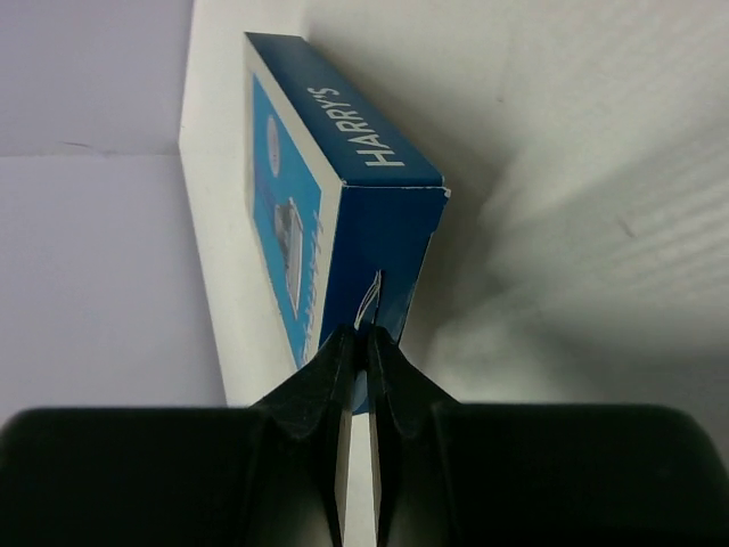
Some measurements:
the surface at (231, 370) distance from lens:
26 inches.
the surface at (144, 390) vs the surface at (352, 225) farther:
The surface at (144, 390).
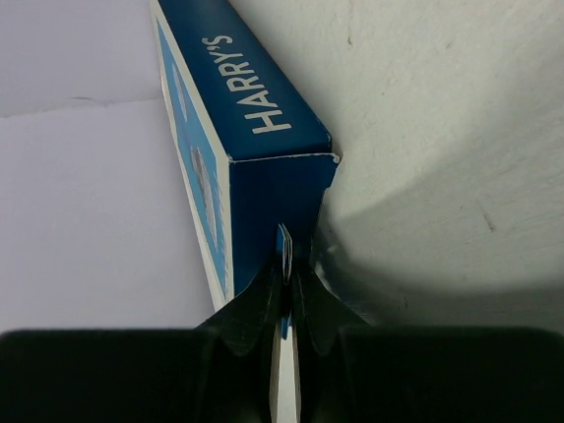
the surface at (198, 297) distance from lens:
31 inches.
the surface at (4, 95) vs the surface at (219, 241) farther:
The surface at (4, 95).
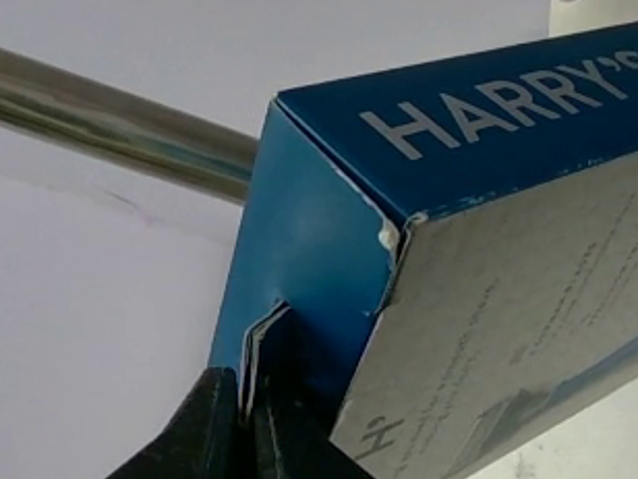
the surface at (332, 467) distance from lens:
4 inches.
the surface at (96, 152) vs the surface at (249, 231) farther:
The surface at (96, 152).
